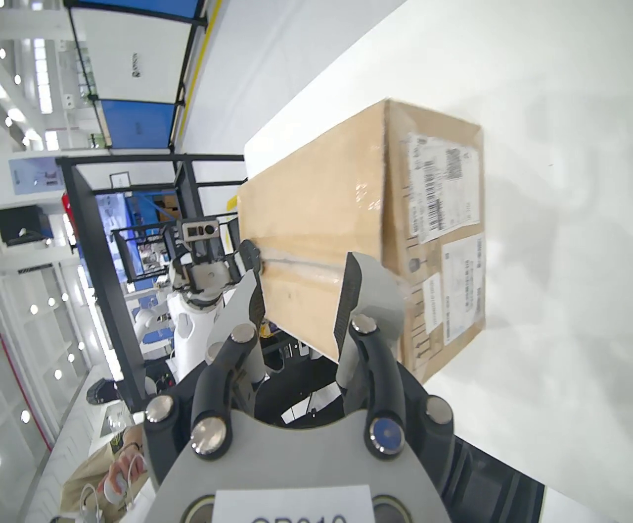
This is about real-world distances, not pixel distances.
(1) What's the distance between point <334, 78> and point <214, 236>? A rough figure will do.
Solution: Around 35 centimetres
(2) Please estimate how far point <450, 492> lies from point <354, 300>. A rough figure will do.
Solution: Around 87 centimetres
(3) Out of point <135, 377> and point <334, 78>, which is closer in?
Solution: Point <334, 78>
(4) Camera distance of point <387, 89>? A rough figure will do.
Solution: Around 32 centimetres
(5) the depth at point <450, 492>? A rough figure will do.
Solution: Around 60 centimetres
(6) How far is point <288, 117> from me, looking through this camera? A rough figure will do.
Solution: Around 53 centimetres
